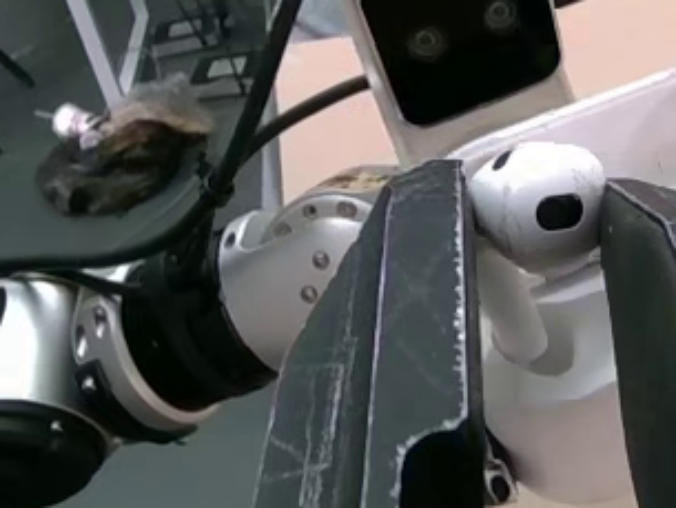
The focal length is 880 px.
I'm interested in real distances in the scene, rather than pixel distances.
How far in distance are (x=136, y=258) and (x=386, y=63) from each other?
0.153 metres

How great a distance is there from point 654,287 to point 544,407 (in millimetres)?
47

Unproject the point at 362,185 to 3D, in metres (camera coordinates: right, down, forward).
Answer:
(0.008, -0.022, 0.274)

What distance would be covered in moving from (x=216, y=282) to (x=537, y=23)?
0.151 m

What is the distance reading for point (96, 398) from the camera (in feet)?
1.060

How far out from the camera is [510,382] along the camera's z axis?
12.0cm

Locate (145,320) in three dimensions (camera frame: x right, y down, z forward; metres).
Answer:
(-0.063, 0.021, 0.310)

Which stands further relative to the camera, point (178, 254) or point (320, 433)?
point (178, 254)

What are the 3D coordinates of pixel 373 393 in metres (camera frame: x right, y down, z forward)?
(0.003, 0.010, 0.063)

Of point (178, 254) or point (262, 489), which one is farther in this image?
point (178, 254)

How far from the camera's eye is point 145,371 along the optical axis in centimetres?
31.6

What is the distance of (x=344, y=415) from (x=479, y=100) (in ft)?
0.461

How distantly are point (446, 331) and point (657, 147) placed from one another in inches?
2.52

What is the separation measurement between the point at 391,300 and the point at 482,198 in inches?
1.50

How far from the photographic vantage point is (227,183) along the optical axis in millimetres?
262

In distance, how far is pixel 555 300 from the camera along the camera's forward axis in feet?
0.377

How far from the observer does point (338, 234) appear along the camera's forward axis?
265 millimetres

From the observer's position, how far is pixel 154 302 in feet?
1.012

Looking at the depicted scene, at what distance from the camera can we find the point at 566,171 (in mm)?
101

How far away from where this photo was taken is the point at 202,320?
302mm
